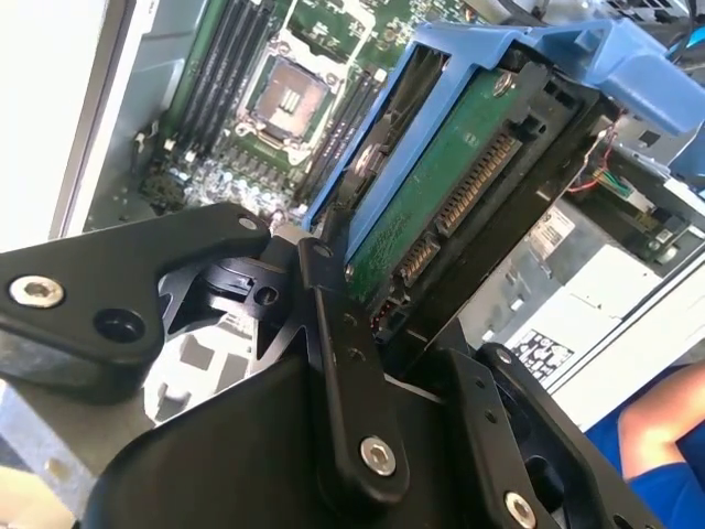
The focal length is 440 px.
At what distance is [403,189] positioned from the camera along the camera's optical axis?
0.12 metres

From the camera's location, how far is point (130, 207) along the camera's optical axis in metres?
0.38

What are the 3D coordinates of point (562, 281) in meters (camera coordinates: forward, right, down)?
(0.332, 0.161, 0.010)

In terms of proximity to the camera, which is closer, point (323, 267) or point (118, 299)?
point (118, 299)

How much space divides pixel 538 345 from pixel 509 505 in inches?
12.53

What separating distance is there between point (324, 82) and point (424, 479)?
372 millimetres

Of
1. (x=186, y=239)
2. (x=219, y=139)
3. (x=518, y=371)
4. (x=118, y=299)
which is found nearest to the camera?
(x=118, y=299)

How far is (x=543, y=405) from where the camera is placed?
10.4 cm

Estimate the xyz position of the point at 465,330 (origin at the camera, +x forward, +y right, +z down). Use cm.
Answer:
(41.6, 10.7, 5.9)

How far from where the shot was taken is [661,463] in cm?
78.7

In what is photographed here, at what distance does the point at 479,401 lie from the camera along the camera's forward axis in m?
0.09

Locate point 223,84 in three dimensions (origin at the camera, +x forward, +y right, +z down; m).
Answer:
(0.384, -0.116, -0.163)

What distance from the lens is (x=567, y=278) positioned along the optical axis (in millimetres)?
330

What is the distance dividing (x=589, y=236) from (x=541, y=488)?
283 mm

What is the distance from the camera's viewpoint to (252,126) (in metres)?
0.40

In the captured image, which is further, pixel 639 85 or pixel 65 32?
pixel 65 32

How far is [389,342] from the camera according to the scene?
10.9 centimetres

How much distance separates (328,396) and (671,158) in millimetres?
324

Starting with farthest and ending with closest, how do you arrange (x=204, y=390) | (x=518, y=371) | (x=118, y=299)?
(x=204, y=390) > (x=518, y=371) > (x=118, y=299)

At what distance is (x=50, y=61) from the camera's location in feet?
1.30

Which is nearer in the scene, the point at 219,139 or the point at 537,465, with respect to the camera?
the point at 537,465

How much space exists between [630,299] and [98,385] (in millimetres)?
372

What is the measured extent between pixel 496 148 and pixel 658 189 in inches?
12.24
